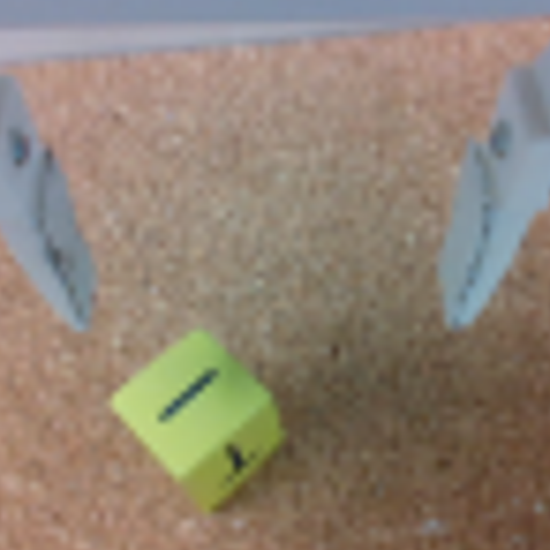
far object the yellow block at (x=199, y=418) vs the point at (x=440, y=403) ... point at (x=440, y=403)
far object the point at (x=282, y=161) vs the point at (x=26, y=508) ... point at (x=282, y=161)
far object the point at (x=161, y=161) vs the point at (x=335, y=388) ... point at (x=161, y=161)
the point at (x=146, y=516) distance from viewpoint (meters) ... 0.242
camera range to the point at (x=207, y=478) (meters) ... 0.221
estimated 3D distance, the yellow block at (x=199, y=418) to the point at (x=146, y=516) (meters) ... 0.047
